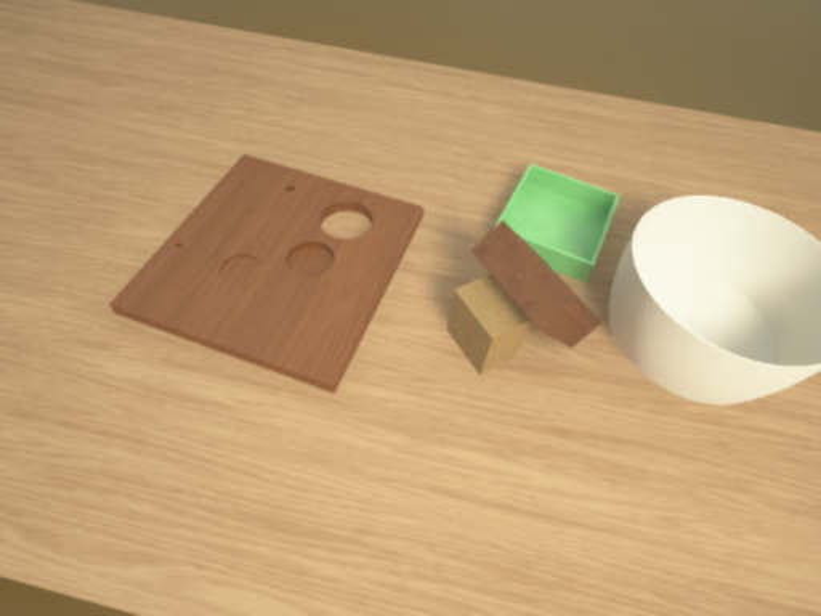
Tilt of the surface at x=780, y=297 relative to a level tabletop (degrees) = 79
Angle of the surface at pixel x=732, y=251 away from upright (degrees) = 9
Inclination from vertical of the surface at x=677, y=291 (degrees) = 90
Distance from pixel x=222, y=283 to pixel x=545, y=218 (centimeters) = 30
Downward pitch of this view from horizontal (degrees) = 54
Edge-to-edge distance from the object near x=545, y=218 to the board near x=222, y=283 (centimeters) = 7
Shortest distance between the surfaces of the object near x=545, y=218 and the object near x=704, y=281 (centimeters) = 2
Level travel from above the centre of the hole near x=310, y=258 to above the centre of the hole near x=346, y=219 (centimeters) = 6
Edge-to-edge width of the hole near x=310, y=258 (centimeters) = 4
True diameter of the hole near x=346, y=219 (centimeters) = 5
